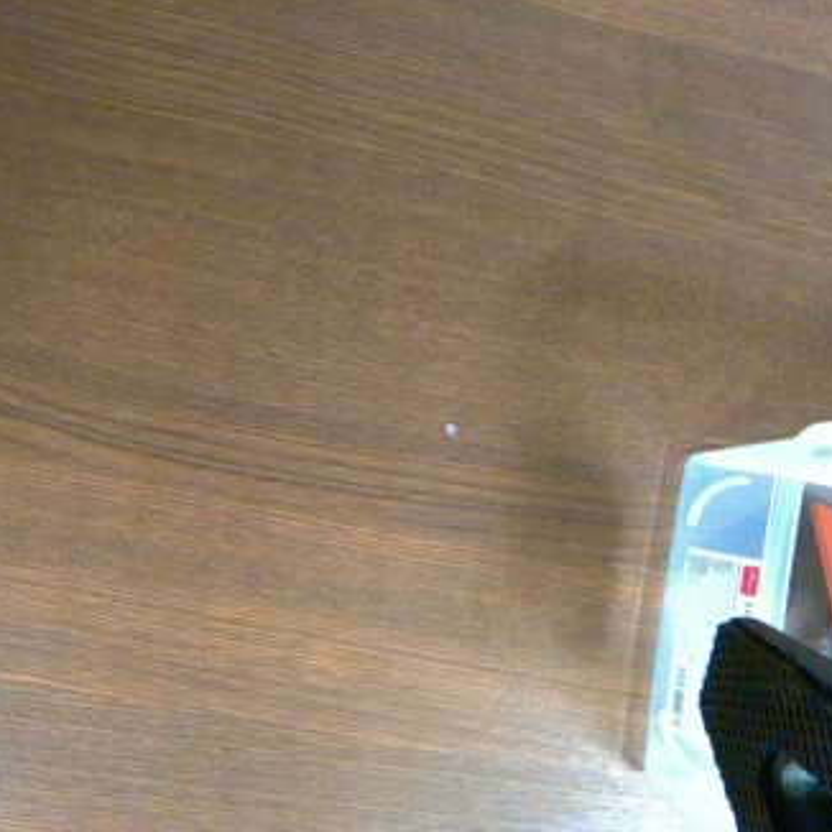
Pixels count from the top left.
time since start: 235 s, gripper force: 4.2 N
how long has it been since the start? it's been 235 s since the start.
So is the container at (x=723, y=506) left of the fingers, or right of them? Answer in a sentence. In this image, the container at (x=723, y=506) sits on the gripper's right.
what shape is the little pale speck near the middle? it looks like a small roundish dot.
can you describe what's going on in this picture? the camera is looking down at a brown wood-grain surface that's mostly empty. on the right there's a translucent box with a printed label, partly cut off by the edge, and a dark textured gripper finger overlaps it. a tiny pale speck sits near the middle.
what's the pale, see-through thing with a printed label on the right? a plastic container
